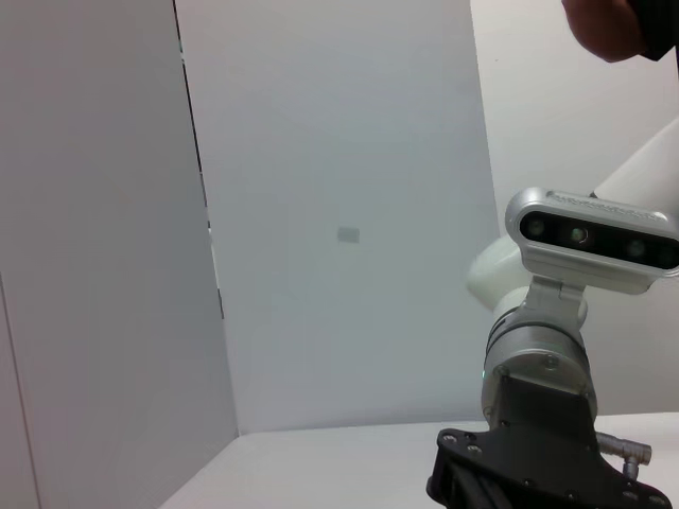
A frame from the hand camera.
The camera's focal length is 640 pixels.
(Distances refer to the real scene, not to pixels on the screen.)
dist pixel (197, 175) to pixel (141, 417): 36.6 centimetres.
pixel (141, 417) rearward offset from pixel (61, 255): 9.4 centimetres.
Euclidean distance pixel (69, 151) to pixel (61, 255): 10.9 centimetres.
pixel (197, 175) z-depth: 92.9 centimetres.
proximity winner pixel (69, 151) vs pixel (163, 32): Pixel (69, 151).
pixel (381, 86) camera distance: 87.9 centimetres.
